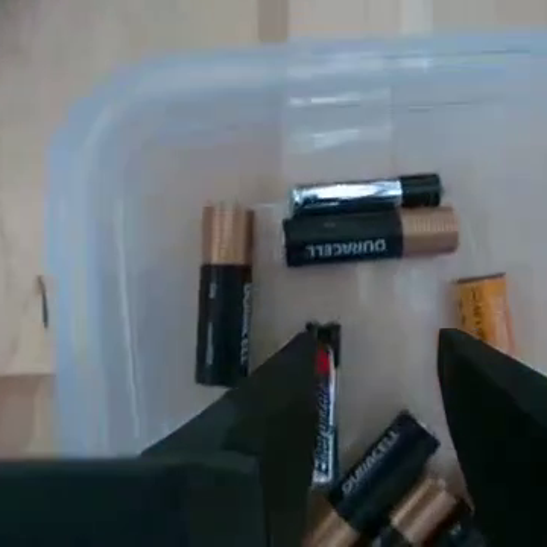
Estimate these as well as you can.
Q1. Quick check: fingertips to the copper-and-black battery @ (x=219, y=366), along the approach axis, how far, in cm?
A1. about 0.7 centimetres

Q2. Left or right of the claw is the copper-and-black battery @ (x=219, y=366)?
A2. left

